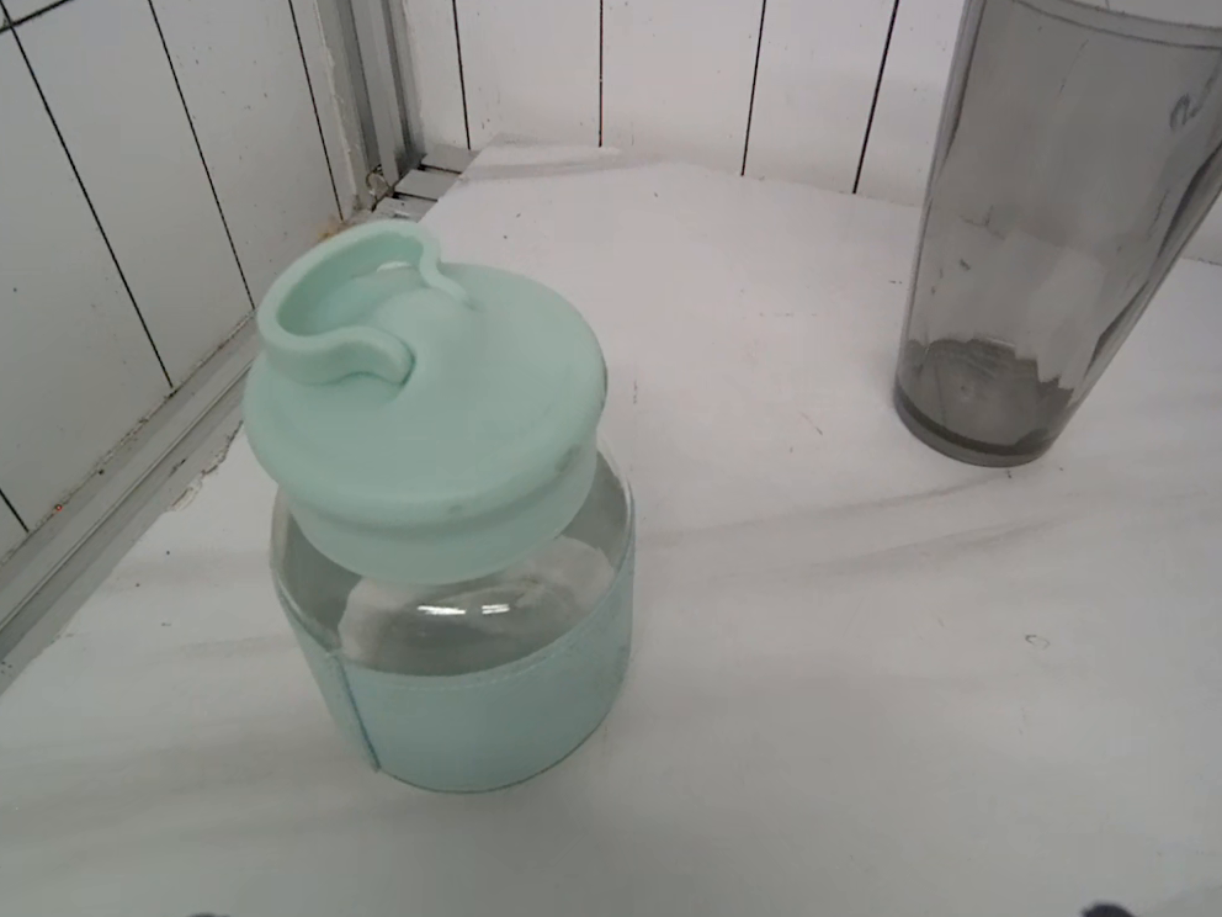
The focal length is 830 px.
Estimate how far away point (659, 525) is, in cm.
25.7
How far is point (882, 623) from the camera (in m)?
0.237
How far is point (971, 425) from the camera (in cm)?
26.6
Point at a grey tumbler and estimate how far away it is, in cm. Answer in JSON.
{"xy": [1131, 41], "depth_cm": 18.2}
